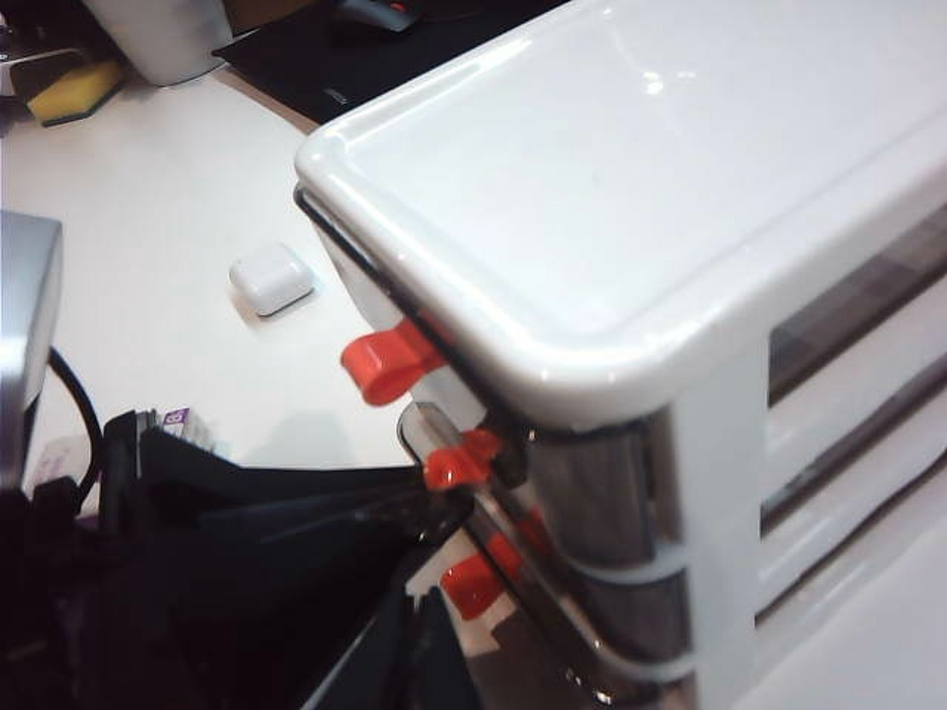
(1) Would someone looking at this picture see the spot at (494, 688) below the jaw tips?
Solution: Yes
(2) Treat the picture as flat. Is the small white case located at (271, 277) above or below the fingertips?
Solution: Above
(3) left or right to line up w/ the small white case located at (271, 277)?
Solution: Left
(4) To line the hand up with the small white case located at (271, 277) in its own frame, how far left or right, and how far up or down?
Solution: 124 millimeters to the left, 91 millimeters down
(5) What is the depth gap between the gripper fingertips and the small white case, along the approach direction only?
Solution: 304 millimeters
